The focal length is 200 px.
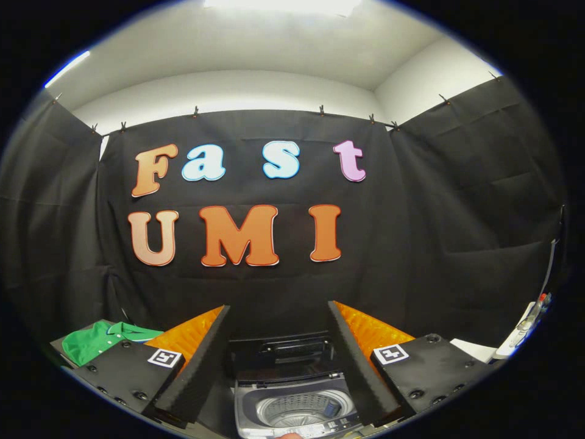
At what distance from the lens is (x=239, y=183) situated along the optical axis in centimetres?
98.5

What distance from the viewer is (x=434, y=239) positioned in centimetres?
95.2

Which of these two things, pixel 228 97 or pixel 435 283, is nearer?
pixel 435 283

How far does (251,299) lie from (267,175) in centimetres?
73.1

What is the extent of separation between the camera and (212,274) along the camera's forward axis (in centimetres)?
89.1

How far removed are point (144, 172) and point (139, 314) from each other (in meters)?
1.003

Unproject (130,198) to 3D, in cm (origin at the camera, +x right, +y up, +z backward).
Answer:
(-93.1, 15.5, -87.4)

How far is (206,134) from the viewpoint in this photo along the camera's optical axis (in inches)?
40.28

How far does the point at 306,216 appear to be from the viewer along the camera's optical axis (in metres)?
1.000

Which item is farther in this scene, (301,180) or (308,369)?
(301,180)

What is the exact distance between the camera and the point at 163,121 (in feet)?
3.285

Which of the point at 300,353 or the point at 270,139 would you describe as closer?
the point at 300,353

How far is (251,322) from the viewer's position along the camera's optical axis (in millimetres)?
901

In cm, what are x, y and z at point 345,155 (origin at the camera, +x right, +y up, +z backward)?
(32.2, 44.6, -112.4)

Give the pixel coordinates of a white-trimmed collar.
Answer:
(128, 331)

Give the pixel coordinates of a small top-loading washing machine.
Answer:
(294, 390)

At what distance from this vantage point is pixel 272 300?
0.920 m

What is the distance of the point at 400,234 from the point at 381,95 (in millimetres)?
1772

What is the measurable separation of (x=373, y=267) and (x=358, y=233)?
0.801 feet
